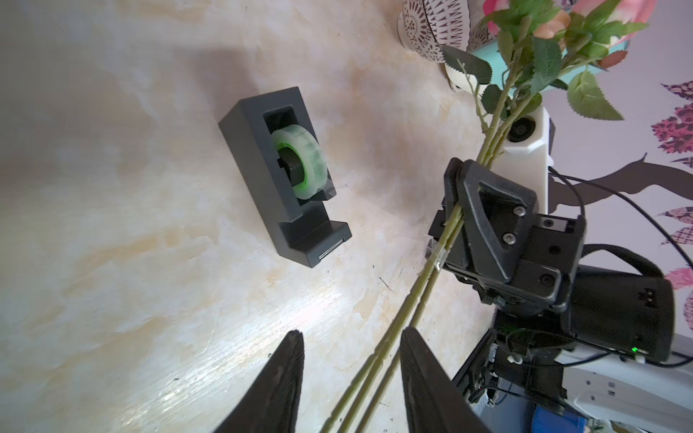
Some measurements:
Per the end effector's camera, does it need to go up or down to point at the tape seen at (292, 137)?
a) down
b) up
b)
Would the tape remain out ahead of the end effector after it moves 18 cm forward?
a) No
b) Yes
a)
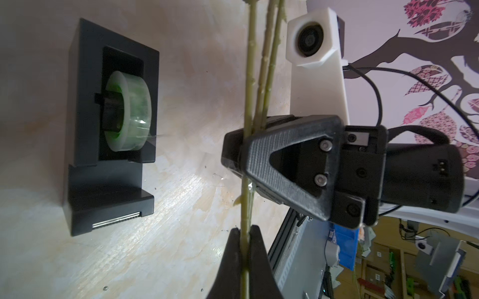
Per the end effector's camera, does it need to go up or down to point at the tape seen at (123, 83)?
a) up
b) down
a)
Would the tape seen at (123, 83) remain out ahead of the end effector after it moves 7 cm forward?
a) Yes
b) No
b)
